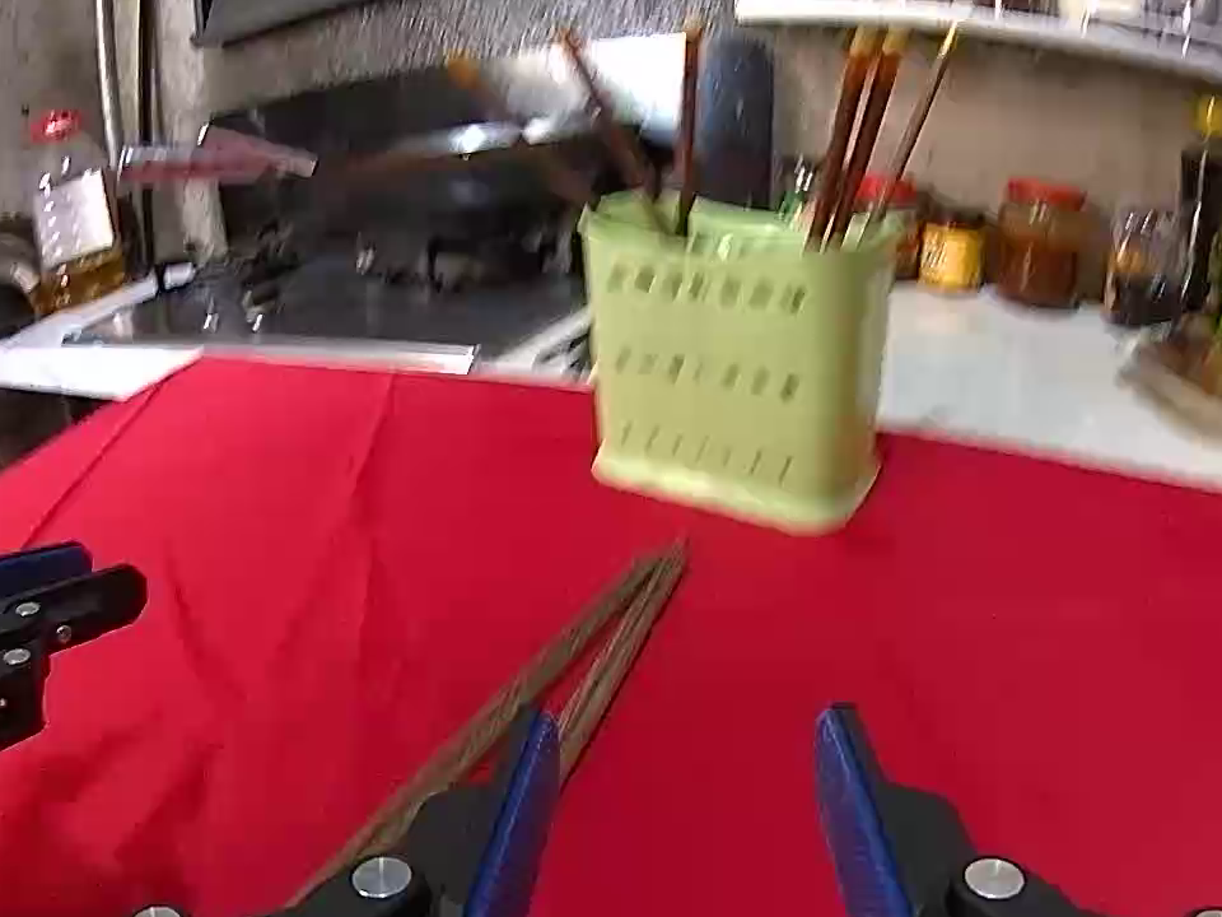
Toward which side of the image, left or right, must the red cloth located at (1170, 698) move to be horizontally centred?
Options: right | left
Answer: left
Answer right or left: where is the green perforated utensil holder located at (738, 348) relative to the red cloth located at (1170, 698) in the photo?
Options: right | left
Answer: left
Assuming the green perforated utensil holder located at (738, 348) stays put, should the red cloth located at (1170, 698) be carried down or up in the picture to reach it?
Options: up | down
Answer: up
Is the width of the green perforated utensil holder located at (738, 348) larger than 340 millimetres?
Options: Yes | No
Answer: No
